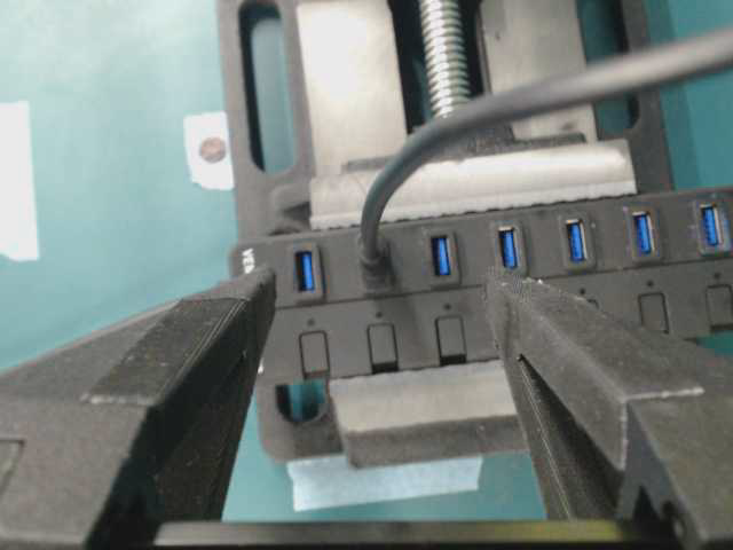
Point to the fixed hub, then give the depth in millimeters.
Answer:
[475, 300], 224 millimeters

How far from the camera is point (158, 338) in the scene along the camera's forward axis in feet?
0.35

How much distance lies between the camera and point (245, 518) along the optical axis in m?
0.28

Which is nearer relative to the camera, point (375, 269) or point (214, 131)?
point (375, 269)

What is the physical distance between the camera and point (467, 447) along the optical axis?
8.95 inches

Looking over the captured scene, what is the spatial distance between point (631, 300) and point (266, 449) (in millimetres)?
135

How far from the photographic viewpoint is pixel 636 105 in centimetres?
28.0

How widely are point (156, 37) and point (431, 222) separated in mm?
145

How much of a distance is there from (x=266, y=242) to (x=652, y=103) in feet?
0.51

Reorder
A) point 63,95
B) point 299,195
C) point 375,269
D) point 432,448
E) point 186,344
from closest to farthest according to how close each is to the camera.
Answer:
point 186,344, point 375,269, point 432,448, point 299,195, point 63,95

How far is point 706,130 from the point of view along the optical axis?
285 mm

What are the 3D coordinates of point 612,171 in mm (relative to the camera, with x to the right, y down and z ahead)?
(77, -35, 229)

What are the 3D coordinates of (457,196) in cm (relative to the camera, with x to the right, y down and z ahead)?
(2.9, -2.7, 22.9)

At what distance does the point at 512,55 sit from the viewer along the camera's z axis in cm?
25.9

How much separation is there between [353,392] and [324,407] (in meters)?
0.05

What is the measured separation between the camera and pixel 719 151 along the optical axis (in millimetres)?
284

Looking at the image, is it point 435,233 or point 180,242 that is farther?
point 180,242

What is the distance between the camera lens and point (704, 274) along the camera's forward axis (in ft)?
0.74

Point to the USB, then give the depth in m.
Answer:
[373,269], 0.206 m
